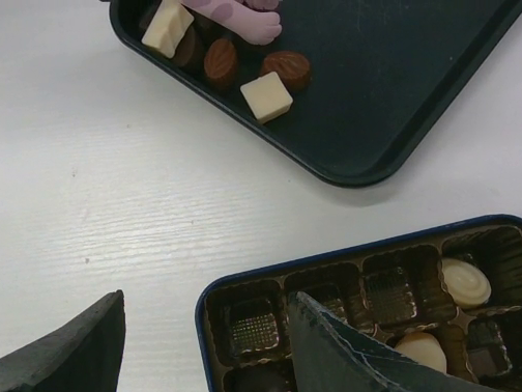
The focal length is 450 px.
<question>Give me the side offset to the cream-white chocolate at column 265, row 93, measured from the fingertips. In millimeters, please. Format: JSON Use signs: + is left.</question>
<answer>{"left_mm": -39}</answer>
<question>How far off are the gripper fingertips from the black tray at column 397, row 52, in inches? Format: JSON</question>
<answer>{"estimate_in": 10.4}</answer>
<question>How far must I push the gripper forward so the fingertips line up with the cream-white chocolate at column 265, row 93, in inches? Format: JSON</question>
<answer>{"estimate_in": 7.5}</answer>
